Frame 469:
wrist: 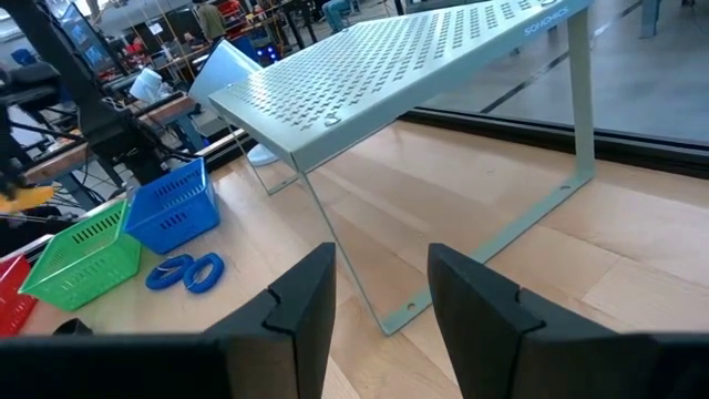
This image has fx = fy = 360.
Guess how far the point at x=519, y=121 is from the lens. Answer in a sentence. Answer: The depth at the point at x=519, y=121 is 405 mm.
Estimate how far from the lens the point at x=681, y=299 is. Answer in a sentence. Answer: From the viewpoint of this photo, the point at x=681, y=299 is 204 mm away.
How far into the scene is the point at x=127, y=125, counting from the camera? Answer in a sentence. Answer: The depth at the point at x=127, y=125 is 571 mm.
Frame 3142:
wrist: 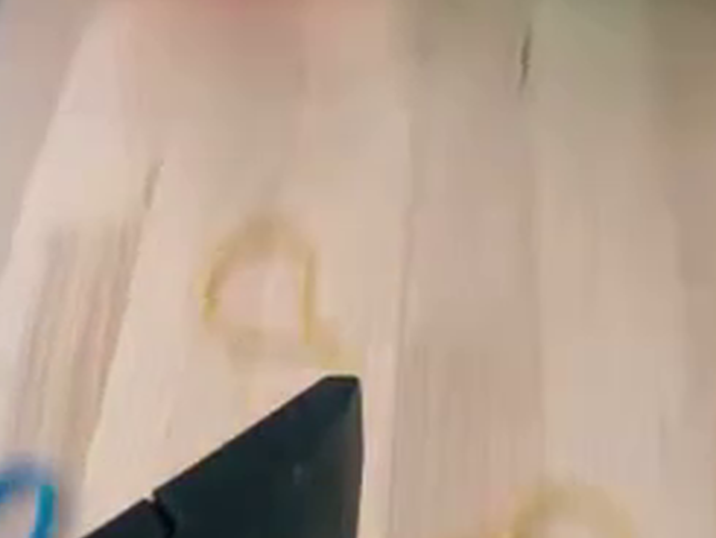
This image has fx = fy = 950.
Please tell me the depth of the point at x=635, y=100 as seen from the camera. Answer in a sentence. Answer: The point at x=635, y=100 has a depth from the camera of 353 mm.
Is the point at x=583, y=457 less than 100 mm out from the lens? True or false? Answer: False.
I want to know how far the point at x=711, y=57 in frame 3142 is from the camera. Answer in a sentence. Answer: The estimated depth of the point at x=711, y=57 in frame 3142 from the camera is 360 mm.
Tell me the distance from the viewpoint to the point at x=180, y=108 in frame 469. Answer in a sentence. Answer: Relative to the camera, the point at x=180, y=108 in frame 469 sits at a depth of 1716 mm.
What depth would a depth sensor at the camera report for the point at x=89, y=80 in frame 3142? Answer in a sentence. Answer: Relative to the camera, the point at x=89, y=80 in frame 3142 sits at a depth of 397 mm.
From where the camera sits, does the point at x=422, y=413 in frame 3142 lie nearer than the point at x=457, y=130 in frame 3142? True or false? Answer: True.
